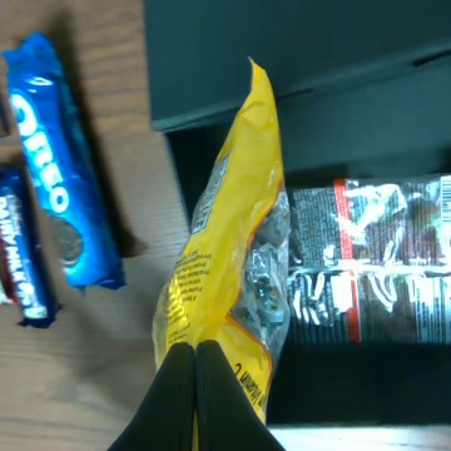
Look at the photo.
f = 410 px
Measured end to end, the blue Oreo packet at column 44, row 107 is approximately 6.8 inches.
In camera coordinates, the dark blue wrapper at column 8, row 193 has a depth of 12.7 inches.
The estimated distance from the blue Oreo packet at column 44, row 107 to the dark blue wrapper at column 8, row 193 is 3.6 inches.
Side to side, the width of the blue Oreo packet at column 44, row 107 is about 1.7 inches.
